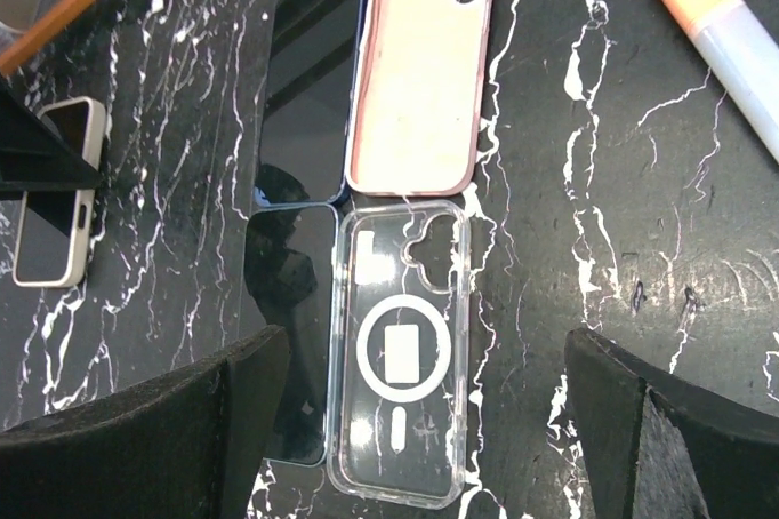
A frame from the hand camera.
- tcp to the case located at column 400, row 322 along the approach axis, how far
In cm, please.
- 7.1 centimetres
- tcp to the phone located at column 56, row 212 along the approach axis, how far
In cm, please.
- 20.9 centimetres
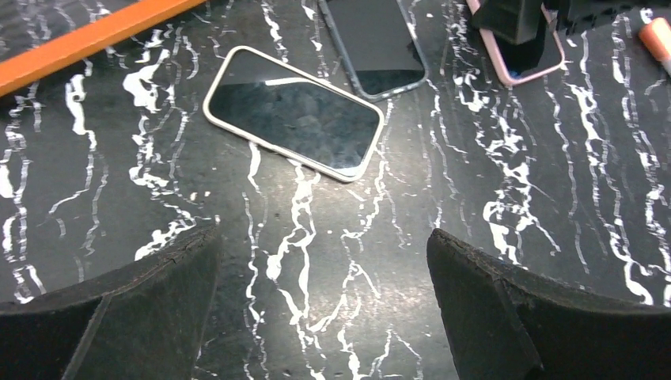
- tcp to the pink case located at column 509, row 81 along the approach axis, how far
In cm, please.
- 22.7 centimetres
